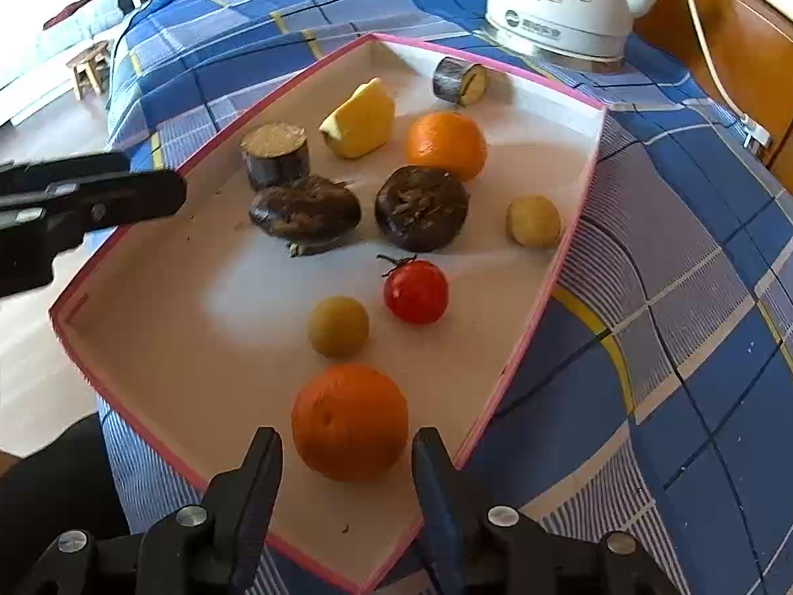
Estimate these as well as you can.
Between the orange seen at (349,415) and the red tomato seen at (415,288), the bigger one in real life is the orange.
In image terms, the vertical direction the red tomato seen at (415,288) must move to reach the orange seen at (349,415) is down.
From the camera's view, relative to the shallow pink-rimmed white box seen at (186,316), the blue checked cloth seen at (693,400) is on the right.
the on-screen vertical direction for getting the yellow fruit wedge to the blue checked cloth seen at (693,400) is down
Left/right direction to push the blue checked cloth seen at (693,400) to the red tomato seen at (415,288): left.
